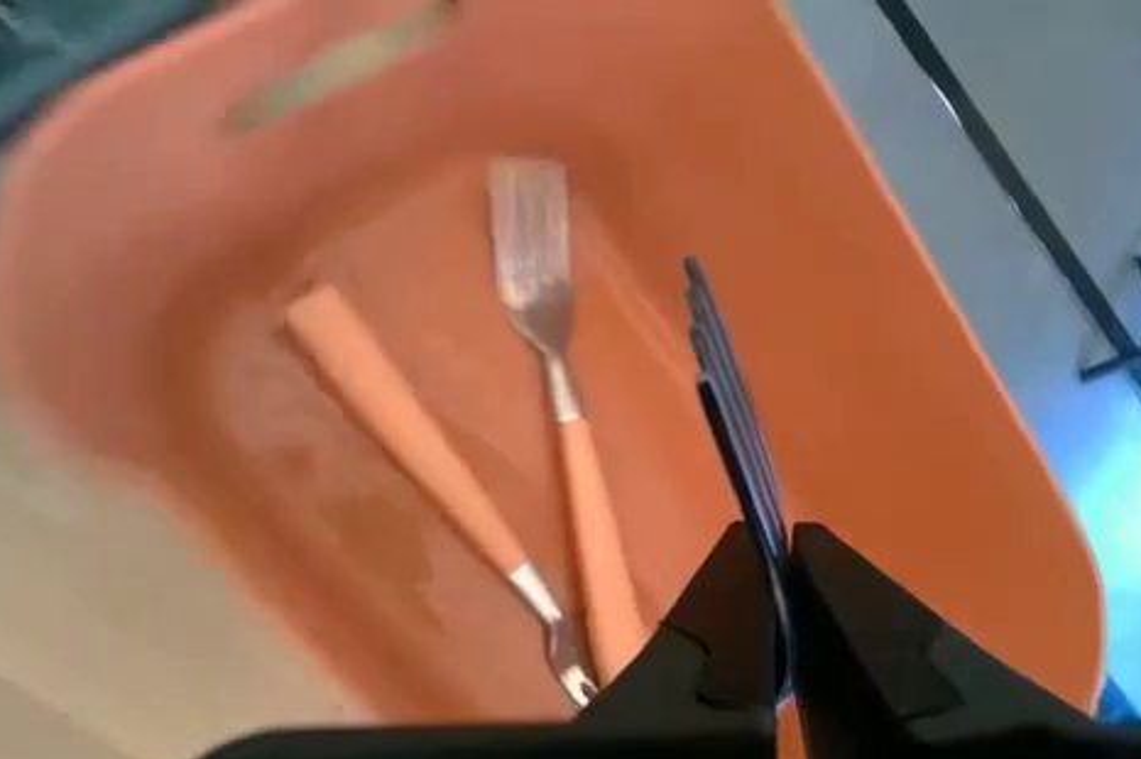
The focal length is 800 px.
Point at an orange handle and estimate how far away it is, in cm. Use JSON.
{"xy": [334, 334], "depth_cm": 24.3}
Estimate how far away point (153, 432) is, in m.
0.220
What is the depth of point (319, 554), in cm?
24.5
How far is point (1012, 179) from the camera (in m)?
1.625
